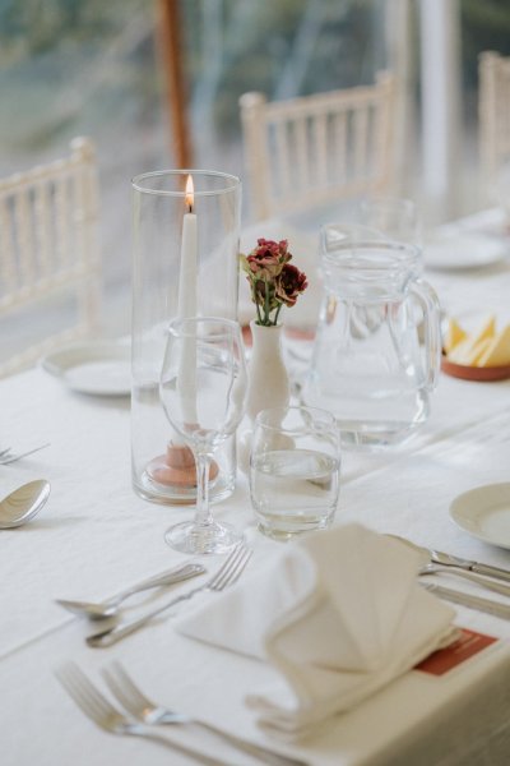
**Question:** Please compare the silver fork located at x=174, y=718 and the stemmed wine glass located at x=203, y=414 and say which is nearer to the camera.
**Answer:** the silver fork

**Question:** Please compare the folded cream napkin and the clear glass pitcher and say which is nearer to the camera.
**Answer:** the folded cream napkin

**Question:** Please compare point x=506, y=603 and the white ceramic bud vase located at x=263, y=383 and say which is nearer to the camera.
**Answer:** point x=506, y=603

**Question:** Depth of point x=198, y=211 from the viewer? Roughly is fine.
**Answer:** about 1.6 meters

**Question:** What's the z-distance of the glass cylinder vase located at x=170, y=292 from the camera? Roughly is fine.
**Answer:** about 1.6 meters

